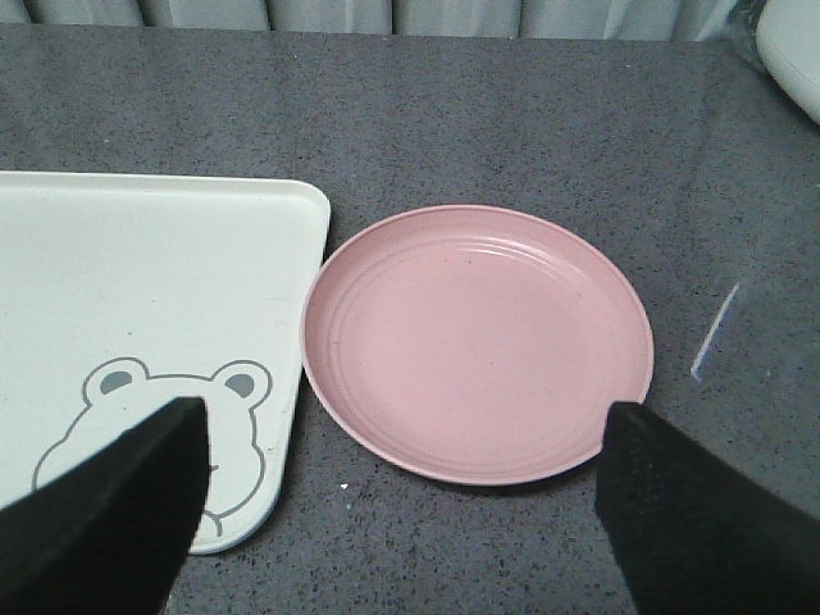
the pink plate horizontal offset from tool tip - 43 mm to the right.
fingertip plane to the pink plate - 245 mm.
